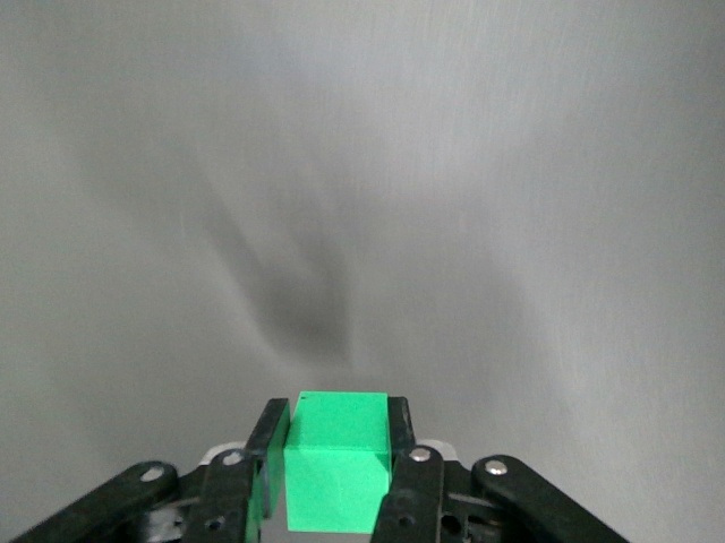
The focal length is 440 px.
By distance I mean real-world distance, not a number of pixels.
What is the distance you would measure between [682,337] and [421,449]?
143 mm

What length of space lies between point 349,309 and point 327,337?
0.061 ft

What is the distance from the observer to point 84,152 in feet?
0.663

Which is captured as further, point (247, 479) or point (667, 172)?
point (667, 172)

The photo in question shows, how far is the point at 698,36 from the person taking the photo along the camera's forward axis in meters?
0.159

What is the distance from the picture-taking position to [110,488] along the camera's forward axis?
10.5cm

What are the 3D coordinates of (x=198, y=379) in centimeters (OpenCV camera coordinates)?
(-8.7, 5.4, 22.8)

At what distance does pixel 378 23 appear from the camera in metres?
0.176

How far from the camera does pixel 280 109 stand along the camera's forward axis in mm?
190

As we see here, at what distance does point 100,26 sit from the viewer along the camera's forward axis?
7.41 inches

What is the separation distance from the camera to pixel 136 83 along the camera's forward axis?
0.634 feet

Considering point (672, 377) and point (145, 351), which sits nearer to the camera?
point (672, 377)

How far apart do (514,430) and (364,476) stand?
0.107 m

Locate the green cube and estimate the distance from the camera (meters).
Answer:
[337,476], 0.136 meters

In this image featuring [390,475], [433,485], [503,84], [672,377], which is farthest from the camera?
[672,377]

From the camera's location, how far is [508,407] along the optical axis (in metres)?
0.210

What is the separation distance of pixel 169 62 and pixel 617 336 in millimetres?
231

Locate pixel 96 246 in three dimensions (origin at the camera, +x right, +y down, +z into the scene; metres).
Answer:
(-0.133, -0.015, 0.215)
